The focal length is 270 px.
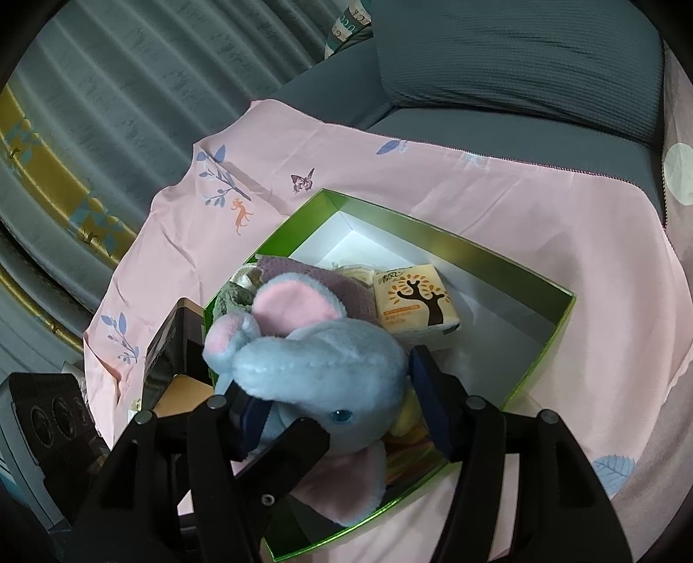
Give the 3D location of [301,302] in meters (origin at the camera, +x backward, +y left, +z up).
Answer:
(-0.128, 0.022, -0.009)

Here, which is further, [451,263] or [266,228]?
[266,228]

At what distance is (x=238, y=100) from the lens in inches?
31.79

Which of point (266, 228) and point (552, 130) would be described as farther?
point (266, 228)

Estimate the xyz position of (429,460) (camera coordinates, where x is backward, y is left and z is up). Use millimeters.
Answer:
(-114, -44, -94)

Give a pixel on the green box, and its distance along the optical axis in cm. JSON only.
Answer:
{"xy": [559, 329], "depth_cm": 8.4}

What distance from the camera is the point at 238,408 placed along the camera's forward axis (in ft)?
0.243

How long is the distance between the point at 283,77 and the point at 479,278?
1.149 metres

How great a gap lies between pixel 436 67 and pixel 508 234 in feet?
1.308

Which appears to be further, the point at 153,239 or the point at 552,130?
the point at 153,239

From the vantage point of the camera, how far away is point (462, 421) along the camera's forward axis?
7.0 cm

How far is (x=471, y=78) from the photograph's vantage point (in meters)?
0.320

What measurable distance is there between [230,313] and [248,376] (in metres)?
0.046

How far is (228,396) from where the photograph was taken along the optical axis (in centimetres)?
8.0

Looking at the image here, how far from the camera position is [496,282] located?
0.467ft

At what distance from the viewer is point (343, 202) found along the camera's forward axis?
269mm

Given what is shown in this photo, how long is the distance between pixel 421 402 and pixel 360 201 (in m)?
0.181

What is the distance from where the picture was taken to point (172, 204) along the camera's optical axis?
54.6 cm
